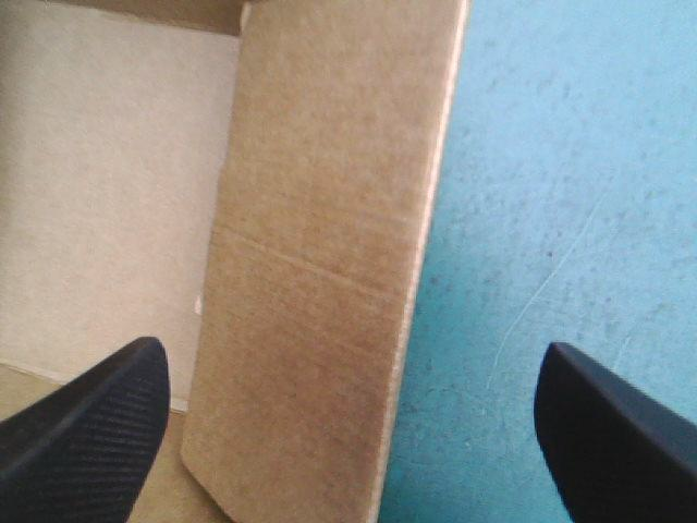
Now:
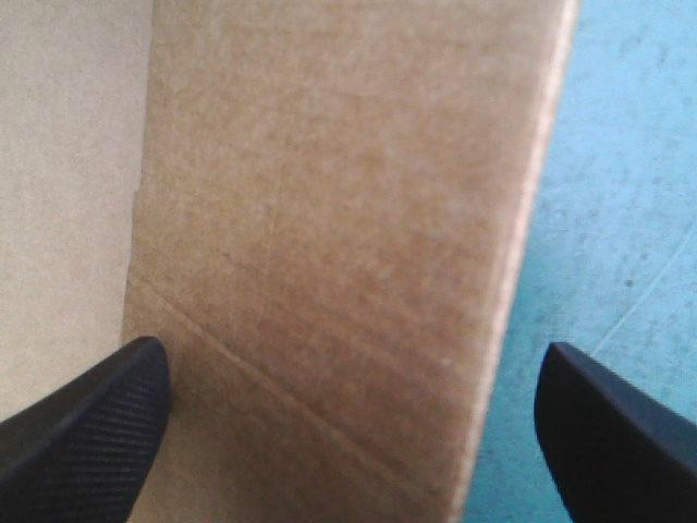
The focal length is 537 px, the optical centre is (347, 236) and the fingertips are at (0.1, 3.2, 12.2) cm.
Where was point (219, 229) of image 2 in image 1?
[279, 178]
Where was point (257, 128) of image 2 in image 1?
[304, 112]
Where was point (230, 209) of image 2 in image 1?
[286, 164]
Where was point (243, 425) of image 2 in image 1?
[291, 298]
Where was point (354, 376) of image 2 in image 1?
[357, 243]
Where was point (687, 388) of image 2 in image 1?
[595, 333]
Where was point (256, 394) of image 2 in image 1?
[300, 275]
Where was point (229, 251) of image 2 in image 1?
[285, 190]
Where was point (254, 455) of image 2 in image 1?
[298, 314]
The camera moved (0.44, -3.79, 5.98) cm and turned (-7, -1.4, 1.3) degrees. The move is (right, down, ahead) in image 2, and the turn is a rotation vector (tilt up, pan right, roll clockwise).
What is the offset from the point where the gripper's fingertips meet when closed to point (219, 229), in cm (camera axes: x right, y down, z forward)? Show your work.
Same point in image 1: (279, 178)
Lens distortion: small
Corrected for the turn = (279, 178) rotated by (7, 1.4, -1.3) degrees = (289, 112)
Shift in y = 112 - 229 = -117 px
Pixels from centre = 112 - 236 = -124 px
Depth = (focal length × move down - pixels from centre × move ahead) / shift = (537 × (-3.79) - (-124) × 5.98) / (-117) = (-2035.23 - (-741.52)) / (-117) = -1293.71 / (-117) = 11.1 cm
Right of the camera = (x - centre x) × depth / focal length = (219 - 347) × 11.1 / 537 = -2.6 cm
Down from the camera = (y - centre y) × depth / focal length = (229 - 236) × 11.1 / 537 = -0.1 cm
From the fingertips = (right, down, depth) - fingertips = (-2.6, -0.1, 11.1) - (0.1, 3.2, 12.2) = (-2.7, -3.3, -1.1) cm
Between the fingers? no
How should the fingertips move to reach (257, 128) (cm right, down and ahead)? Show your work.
Same point in image 1: (304, 112)
Lens distortion: small
Corrected for the turn = (304, 112) rotated by (7, 1.4, -1.3) degrees = (312, 42)
Shift in y = 42 - 128 = -86 px
Pixels from centre = 42 - 236 = -194 px
Depth = (focal length × move down - pixels from centre × move ahead) / shift = (537 × (-3.79) - (-194) × 5.98) / (-86) = (-2035.23 - (-1160.12)) / (-86) = -875.11 / (-86) = 10.2 cm
Right of the camera = (x - centre x) × depth / focal length = (257 - 347) × 10.2 / 537 = -1.7 cm
Down from the camera = (y - centre y) × depth / focal length = (128 - 236) × 10.2 / 537 = -2.1 cm
From the fingertips = (right, down, depth) - fingertips = (-1.7, -2.1, 10.2) - (0.1, 3.2, 12.2) = (-1.8, -5.3, -2.0) cm
Between the fingers? no
